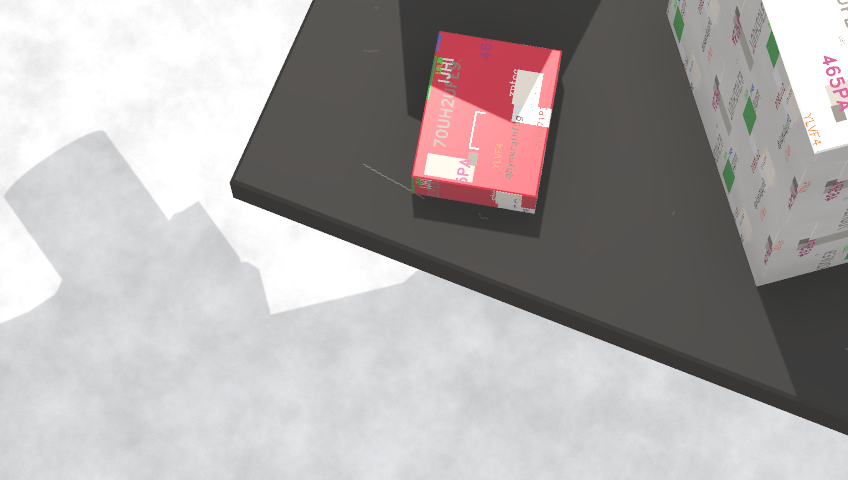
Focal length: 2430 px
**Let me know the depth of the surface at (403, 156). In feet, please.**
About 4.2 ft

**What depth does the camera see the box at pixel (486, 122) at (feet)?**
About 4.1 ft

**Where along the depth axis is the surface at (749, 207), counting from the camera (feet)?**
About 4.0 ft

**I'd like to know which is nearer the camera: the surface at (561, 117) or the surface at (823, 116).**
The surface at (823, 116)

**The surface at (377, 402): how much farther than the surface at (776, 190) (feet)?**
About 3.4 ft

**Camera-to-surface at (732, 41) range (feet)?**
About 3.8 ft

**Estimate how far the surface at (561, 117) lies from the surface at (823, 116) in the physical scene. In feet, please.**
About 0.8 ft

